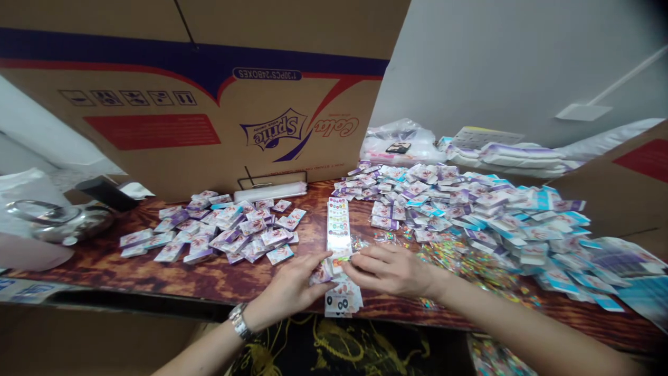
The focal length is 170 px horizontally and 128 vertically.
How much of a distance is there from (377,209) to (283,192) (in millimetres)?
335

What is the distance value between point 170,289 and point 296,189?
455mm

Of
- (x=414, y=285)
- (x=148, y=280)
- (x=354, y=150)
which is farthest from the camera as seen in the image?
(x=354, y=150)

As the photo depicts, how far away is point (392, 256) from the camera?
0.732 feet

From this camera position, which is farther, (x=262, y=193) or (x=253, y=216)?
(x=262, y=193)

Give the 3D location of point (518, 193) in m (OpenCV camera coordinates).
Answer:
(0.549, 0.024, 0.533)

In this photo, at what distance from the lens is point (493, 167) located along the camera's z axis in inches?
26.42

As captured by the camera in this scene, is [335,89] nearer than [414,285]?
No

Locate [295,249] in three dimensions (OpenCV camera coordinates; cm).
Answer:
(-10.6, 22.7, 44.7)

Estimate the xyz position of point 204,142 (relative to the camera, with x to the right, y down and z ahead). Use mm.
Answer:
(-323, -149, 392)

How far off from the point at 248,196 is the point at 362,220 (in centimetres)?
40.1

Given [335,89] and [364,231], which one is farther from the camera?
[364,231]

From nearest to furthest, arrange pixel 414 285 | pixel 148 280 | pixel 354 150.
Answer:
pixel 414 285 < pixel 148 280 < pixel 354 150

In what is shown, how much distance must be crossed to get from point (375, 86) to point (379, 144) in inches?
12.31

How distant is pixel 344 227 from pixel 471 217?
394 mm

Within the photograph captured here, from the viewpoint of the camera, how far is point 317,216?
54.6 centimetres

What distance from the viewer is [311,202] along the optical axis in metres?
0.598

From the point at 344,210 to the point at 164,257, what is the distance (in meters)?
0.492

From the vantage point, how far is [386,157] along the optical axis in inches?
27.49

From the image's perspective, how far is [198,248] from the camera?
39.7 cm

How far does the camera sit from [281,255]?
408 millimetres

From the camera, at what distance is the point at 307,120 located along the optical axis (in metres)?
0.455

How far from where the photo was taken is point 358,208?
0.600 m
